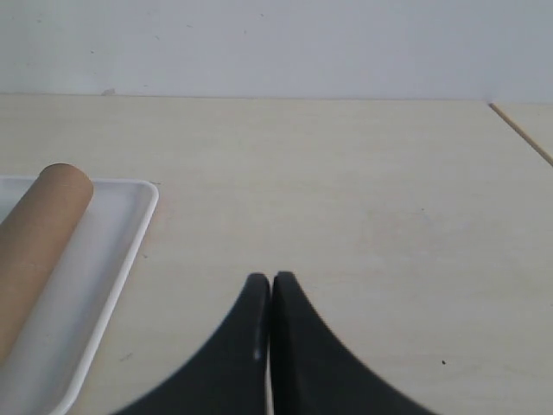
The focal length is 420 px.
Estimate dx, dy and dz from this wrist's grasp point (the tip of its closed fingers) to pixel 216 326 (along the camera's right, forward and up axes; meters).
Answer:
(-0.043, 0.195, -0.069)

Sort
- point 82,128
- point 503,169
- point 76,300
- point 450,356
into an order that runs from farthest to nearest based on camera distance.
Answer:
point 82,128, point 503,169, point 76,300, point 450,356

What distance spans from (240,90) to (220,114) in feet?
0.214

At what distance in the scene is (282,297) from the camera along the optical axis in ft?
0.326

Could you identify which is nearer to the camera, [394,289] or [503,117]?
[394,289]

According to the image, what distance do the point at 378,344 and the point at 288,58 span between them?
43.9 cm

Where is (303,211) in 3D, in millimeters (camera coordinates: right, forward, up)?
(29, 428, -22)

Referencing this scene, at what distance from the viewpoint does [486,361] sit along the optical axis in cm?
29.5

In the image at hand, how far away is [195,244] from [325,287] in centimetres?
12.3

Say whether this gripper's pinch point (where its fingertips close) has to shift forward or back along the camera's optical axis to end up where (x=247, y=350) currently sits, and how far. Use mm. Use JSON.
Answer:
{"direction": "back", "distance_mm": 43}

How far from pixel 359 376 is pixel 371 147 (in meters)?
0.488

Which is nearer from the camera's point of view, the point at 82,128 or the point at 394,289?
the point at 394,289

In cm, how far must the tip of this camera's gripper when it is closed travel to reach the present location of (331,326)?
21.3

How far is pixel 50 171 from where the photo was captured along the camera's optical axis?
0.383 m

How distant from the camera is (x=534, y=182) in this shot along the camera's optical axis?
0.478 metres

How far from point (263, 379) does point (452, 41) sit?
63.4cm

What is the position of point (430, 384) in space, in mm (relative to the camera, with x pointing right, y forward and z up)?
(101, 281, -127)

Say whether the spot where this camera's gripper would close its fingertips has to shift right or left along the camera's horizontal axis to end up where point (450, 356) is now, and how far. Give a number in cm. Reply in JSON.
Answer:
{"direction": "right", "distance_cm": 12.2}

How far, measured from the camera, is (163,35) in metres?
0.601

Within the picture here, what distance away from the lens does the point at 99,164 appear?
49.4 centimetres

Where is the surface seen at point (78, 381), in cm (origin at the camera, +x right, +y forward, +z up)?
(-12.5, 27.4, -12.2)

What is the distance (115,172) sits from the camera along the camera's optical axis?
48.1 centimetres

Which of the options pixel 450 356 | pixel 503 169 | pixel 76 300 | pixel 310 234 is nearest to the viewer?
pixel 450 356

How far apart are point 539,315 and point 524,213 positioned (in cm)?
13.5

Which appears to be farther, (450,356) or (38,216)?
(38,216)

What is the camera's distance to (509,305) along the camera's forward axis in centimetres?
33.6

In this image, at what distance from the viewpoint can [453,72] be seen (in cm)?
63.1
